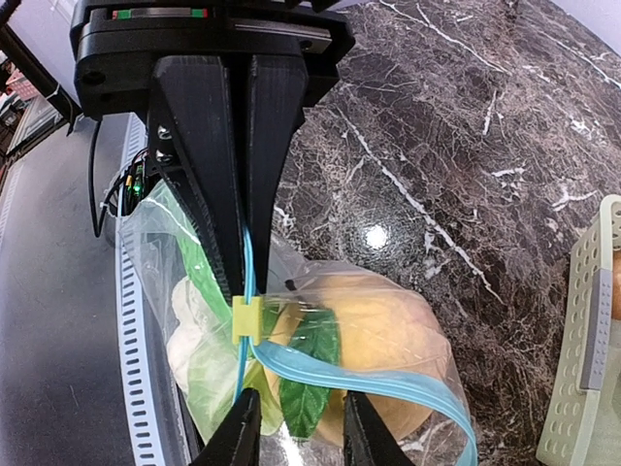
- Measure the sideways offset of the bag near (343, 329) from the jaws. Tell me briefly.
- Approximately 14mm right.
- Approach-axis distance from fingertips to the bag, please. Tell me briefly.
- Approximately 19mm.
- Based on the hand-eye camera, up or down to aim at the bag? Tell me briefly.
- Camera frame says up.
